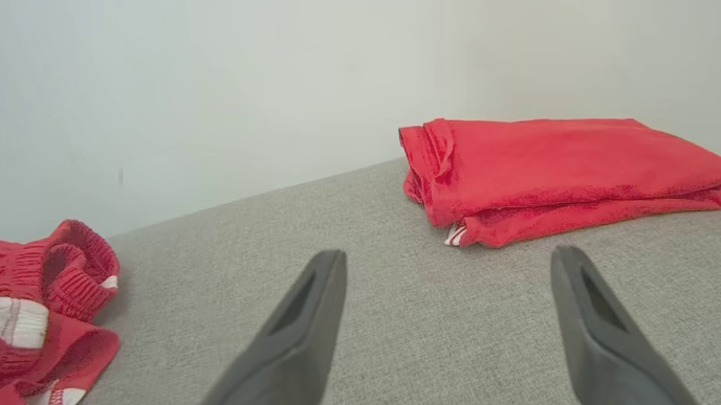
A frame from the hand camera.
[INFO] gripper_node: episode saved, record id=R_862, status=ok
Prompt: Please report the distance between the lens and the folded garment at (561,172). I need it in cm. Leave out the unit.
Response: 32.3

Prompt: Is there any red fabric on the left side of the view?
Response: Yes, there is a red piece of fabric at the left edge.

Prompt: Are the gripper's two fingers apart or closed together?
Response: The gripper's fingers are spread apart.

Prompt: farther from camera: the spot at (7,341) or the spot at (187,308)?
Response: spot at (187,308)

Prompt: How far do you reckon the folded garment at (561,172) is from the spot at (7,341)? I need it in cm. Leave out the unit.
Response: 31.0

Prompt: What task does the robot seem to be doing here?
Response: Handling or folding clothes

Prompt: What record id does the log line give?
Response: R_862

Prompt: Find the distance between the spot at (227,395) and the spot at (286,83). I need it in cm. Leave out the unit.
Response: 55.2

